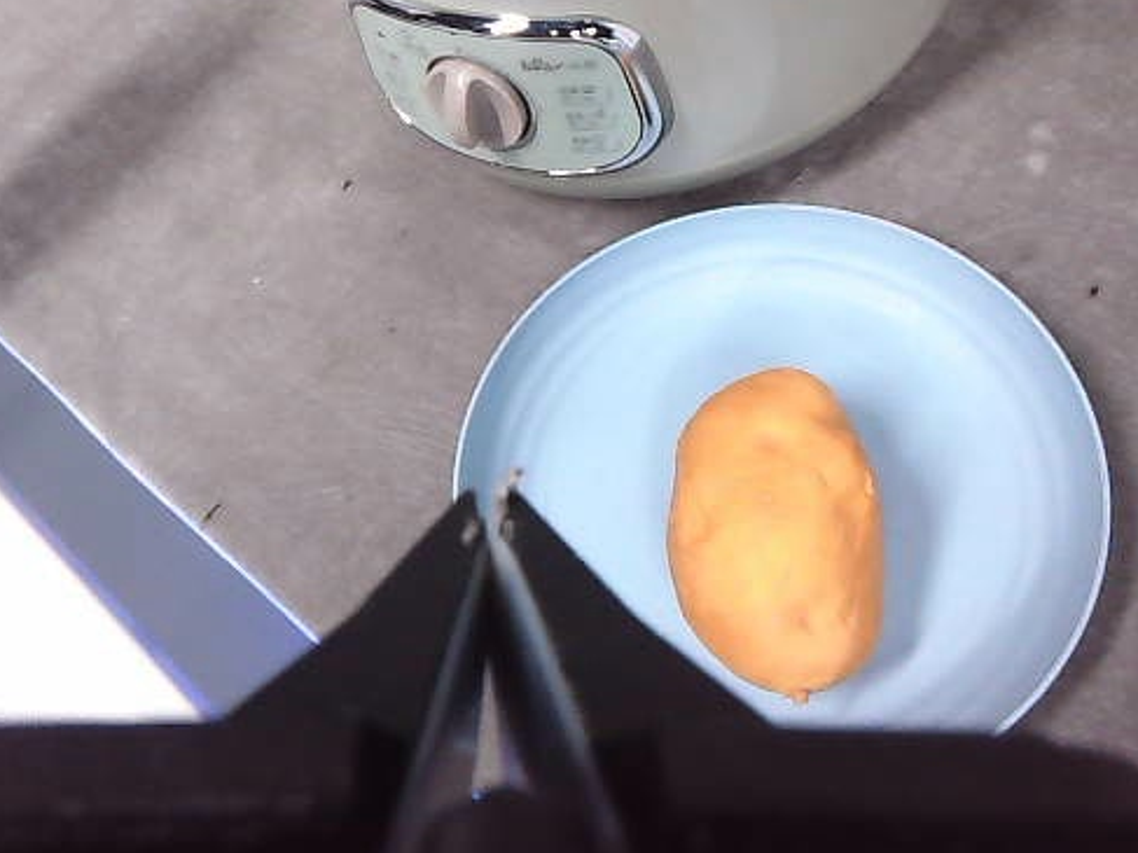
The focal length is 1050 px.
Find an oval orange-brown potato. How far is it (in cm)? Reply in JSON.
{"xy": [776, 517], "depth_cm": 29.0}
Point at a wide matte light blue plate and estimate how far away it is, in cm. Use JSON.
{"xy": [968, 405], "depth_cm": 34.5}
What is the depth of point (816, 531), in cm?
28.7
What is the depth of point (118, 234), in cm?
51.3
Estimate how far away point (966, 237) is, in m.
0.38
